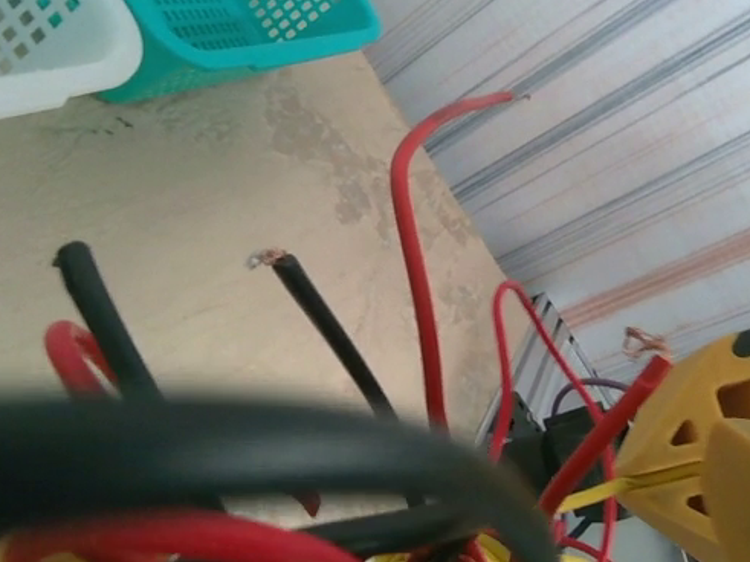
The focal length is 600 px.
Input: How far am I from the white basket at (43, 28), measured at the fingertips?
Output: About 12.8 inches
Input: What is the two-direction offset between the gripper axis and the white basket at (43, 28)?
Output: Left: 8.1 inches; up: 1.3 inches
